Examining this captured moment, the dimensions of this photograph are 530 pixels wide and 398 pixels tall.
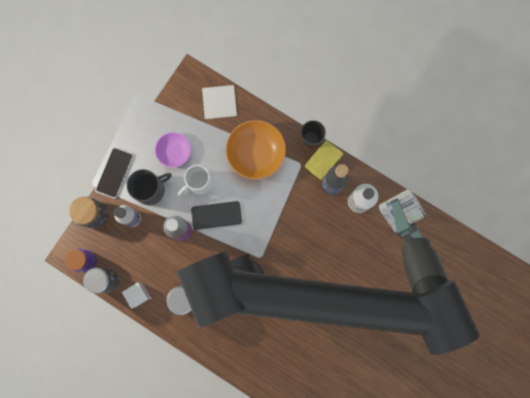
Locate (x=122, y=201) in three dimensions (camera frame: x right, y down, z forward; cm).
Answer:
(-41.2, 0.6, 162.9)

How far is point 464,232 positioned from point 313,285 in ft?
2.51

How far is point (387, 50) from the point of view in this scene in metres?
2.61

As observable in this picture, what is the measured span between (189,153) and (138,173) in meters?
0.15

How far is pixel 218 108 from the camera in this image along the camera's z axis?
5.456 ft

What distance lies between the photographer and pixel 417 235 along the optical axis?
1272 millimetres

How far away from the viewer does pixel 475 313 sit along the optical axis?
62.34 inches

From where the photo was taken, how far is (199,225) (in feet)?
5.28

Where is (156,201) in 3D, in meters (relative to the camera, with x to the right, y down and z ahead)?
(-0.309, 0.006, 1.594)

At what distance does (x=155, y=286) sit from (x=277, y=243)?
369 mm

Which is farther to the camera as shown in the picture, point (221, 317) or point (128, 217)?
point (128, 217)

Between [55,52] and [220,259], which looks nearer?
[220,259]

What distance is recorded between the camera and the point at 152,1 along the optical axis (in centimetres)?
264.8

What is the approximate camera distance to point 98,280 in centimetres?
147.6

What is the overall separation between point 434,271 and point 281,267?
576 mm

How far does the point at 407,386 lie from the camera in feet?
5.11

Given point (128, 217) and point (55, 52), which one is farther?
point (55, 52)
